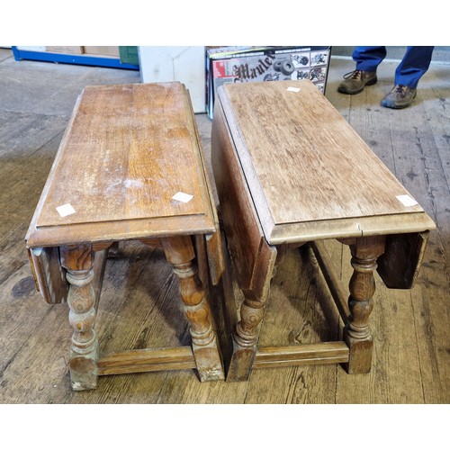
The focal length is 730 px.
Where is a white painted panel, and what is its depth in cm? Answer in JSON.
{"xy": [176, 68], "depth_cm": 304.1}
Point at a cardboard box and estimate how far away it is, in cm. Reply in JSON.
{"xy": [264, 67], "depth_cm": 296.8}
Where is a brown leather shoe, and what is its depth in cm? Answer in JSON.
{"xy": [356, 81], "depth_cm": 338.1}
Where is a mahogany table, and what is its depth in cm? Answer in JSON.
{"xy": [121, 203], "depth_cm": 166.9}
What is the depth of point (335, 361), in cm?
186.6
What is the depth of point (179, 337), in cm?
196.8
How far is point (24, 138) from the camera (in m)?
2.906
